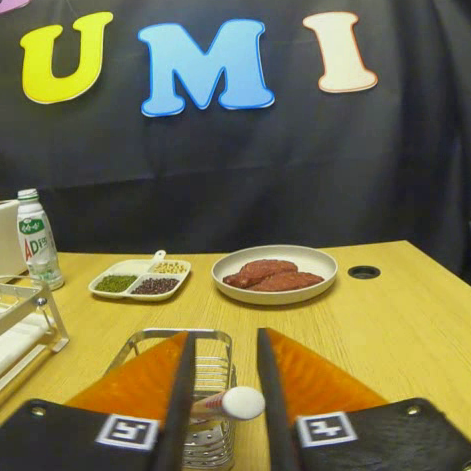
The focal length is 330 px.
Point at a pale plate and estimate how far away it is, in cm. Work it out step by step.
Position in the image: (313, 261)
Opposite edges: (212, 275), (335, 275)
Size in the image = 335 − 212 = 123 px
Actual size ≈ 19.6 cm
Depth = focal length × actual size / size in the image = 330 × 19.6 / 123 = 52.6 cm
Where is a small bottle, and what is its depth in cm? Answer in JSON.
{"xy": [33, 221], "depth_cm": 46.7}
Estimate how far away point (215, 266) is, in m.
0.523
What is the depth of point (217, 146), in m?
0.769
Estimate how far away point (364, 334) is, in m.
0.315
